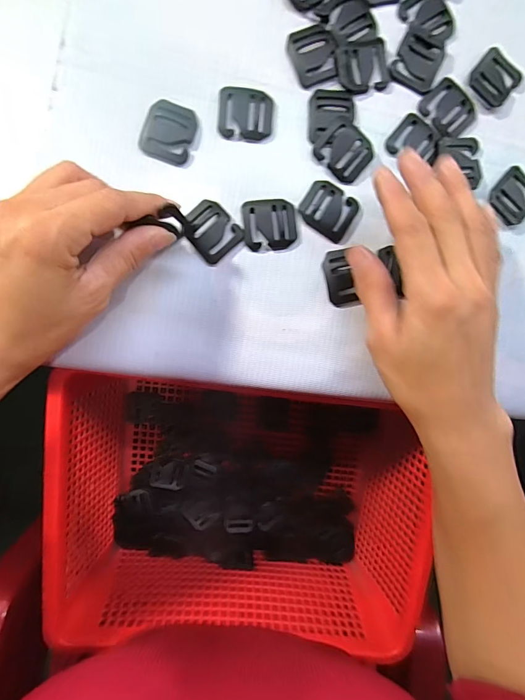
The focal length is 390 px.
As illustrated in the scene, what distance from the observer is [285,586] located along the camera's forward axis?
37.3 cm

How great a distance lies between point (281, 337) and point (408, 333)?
0.083 m

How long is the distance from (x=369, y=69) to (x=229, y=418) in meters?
0.301

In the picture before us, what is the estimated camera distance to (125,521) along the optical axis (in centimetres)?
37.9

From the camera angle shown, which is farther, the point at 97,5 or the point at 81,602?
the point at 81,602

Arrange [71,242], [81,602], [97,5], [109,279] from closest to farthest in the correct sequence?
[71,242] < [109,279] < [97,5] < [81,602]

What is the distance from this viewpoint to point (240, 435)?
0.388m

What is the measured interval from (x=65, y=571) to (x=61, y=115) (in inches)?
13.08

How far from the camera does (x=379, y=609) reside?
362mm

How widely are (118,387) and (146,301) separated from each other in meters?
0.151

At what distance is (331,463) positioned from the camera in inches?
15.95

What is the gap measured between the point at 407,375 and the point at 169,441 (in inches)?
10.03

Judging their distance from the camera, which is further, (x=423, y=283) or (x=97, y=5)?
(x=97, y=5)

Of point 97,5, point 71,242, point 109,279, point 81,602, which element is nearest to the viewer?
point 71,242

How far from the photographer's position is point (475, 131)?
0.876ft

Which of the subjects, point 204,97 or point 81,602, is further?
point 81,602

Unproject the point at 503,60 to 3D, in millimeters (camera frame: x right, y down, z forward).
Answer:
(163, -195, 264)

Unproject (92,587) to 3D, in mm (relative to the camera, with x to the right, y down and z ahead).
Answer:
(-151, 211, 348)

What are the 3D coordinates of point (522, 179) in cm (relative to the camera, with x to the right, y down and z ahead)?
(17.8, -11.7, 26.8)

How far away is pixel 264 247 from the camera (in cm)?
25.4

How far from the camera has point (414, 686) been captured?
39.5 centimetres

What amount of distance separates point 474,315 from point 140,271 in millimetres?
194

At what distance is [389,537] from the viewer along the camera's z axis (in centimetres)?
36.5
